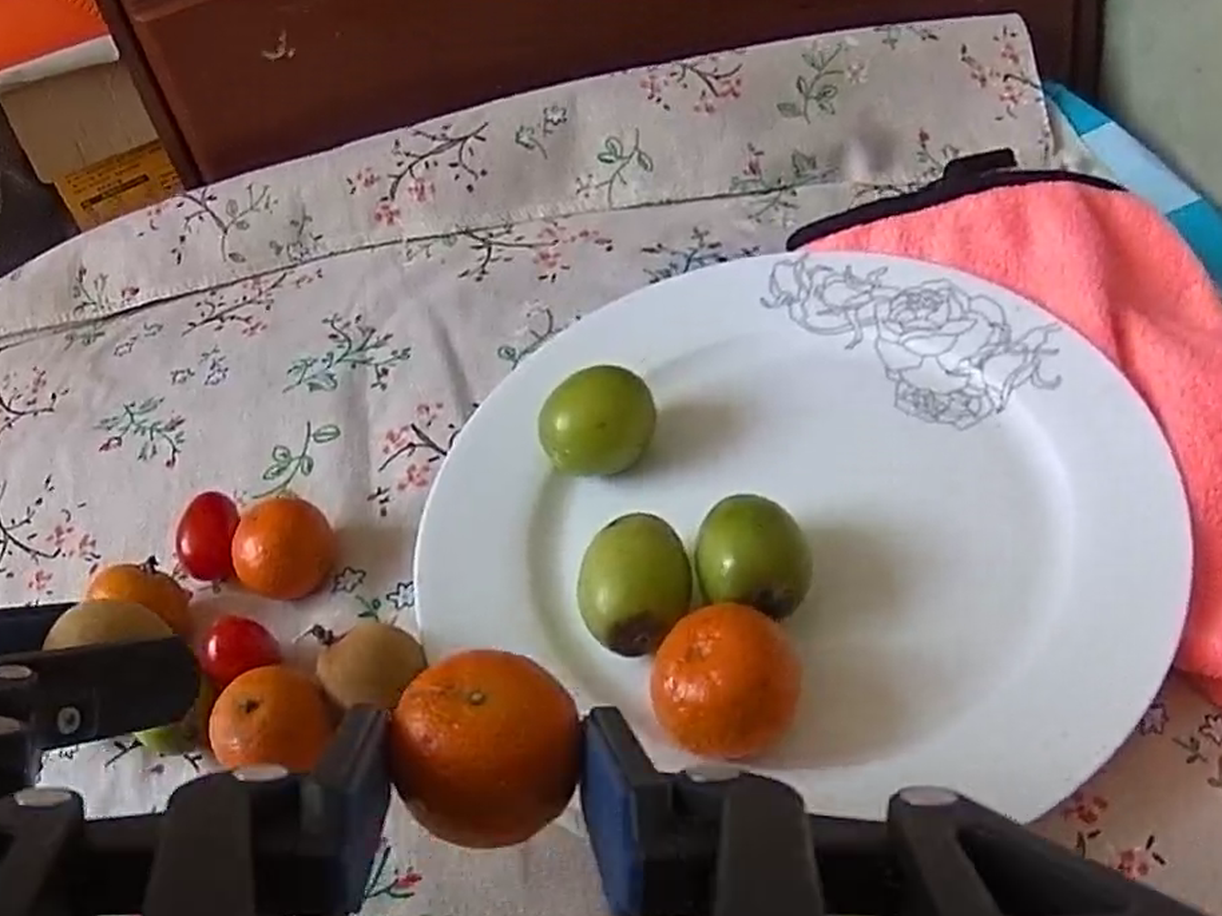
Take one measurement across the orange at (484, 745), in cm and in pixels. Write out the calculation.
Actual size ≈ 2.8 cm
Edges: (484, 650), (484, 848)
Apparent size = 848 - 650 = 198 px
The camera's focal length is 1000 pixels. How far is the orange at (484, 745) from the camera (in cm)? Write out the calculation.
Depth = focal length * actual size / apparent size = 1000 * 2.8 / 198 = 14.1 cm
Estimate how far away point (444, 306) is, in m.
0.36
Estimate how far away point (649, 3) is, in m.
0.38
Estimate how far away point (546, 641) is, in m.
0.24
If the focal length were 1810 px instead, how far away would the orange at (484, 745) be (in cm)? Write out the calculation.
Depth = focal length * actual size / apparent size = 1810 * 2.8 / 198 = 25.6 cm
